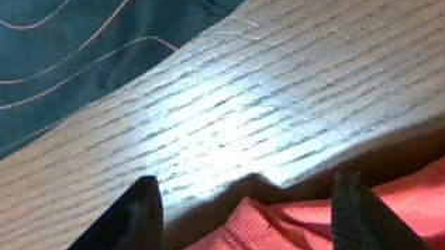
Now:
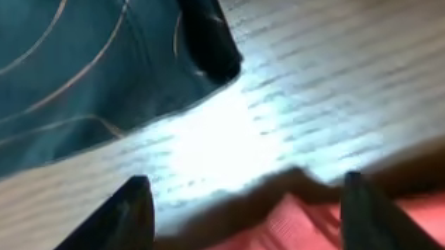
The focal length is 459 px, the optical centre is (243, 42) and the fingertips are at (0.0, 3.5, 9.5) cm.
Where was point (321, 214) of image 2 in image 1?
[277, 214]
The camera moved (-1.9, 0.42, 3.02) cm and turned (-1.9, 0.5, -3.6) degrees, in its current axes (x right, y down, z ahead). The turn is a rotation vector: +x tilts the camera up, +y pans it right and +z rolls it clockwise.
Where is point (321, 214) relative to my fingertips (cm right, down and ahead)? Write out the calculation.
Same point in image 1: (277, 214)
Lens distortion: small
Without the rotation = (277, 214) rotated by (1.9, -0.5, 3.6) degrees = (262, 198)
Shift in x = 262 - 321 = -59 px
Pixels from centre = 262 - 243 = 19 px
Depth = (focal length * move right - pixels from centre * move ahead) / shift = (459 * (-1.9) - 19 * 3.02) / (-59) = (-872.1 - 57.38) / (-59) = -929.48 / (-59) = 15.8 cm
Right of the camera = (x - centre x) * depth / focal length = (321 - 243) * 15.8 / 459 = 2.7 cm
Down from the camera = (y - centre y) * depth / focal length = (214 - 42) * 15.8 / 459 = 5.9 cm
Offset = (right, down, depth) - fingertips = (2.7, 5.9, 15.8) - (0.0, 3.5, 9.5) = (2.7, 2.4, 6.3) cm
Is that point where the fingertips would close? no
